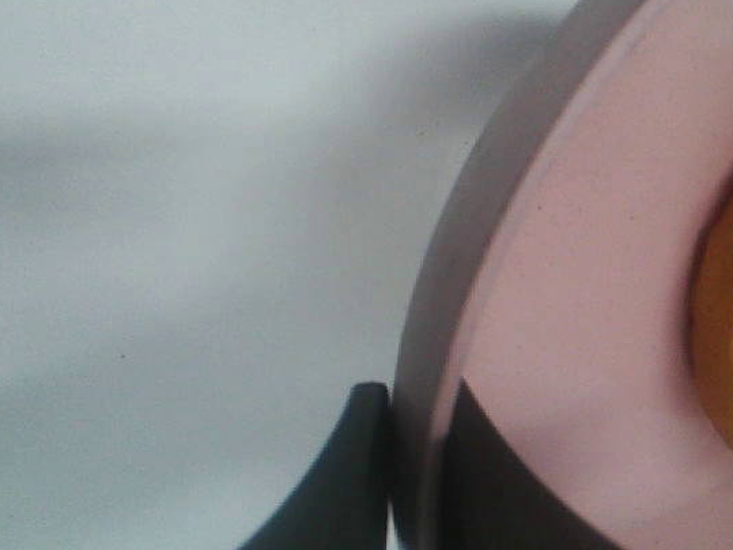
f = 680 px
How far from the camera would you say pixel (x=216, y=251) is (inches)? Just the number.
8.3
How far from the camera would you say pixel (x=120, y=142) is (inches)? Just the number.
7.3
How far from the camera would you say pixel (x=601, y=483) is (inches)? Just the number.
5.5
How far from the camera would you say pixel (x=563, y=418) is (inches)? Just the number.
5.1
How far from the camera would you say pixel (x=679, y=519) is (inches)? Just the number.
5.8
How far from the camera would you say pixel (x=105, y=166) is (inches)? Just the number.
7.3
